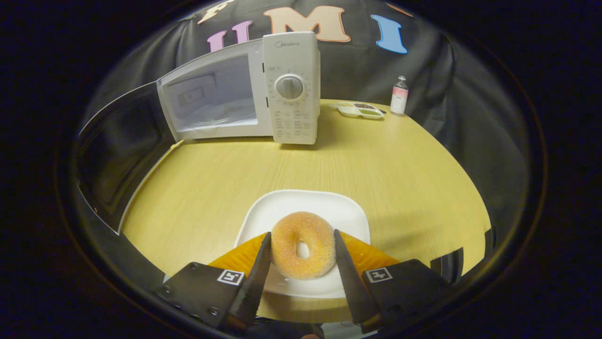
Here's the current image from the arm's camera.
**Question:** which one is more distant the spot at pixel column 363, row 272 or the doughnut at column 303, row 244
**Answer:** the doughnut at column 303, row 244

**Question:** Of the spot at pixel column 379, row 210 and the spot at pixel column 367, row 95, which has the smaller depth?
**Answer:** the spot at pixel column 379, row 210

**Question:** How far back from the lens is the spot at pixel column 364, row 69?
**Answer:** around 45.6 centimetres

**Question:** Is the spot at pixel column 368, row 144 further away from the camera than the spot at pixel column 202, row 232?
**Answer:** yep

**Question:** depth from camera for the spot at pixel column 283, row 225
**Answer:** around 12.8 centimetres

